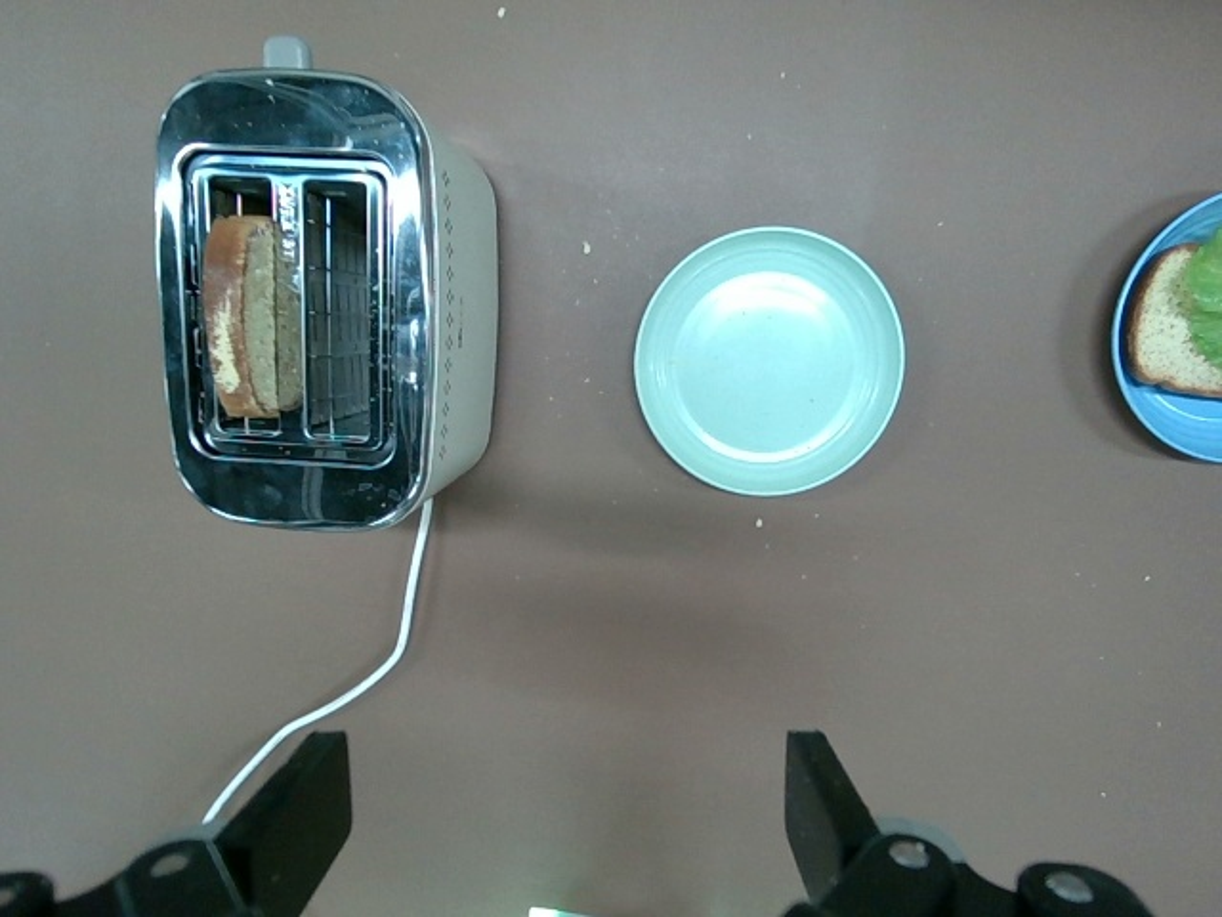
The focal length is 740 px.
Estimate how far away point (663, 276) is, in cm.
56.4
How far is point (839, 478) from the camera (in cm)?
58.6
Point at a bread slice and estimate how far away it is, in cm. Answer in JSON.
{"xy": [1165, 358], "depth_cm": 53.6}
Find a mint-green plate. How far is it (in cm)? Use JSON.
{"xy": [770, 342], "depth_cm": 56.2}
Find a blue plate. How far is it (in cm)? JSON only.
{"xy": [1186, 421], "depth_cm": 55.1}
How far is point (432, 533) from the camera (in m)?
0.612
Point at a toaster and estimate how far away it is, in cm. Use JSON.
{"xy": [379, 209], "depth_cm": 38.8}
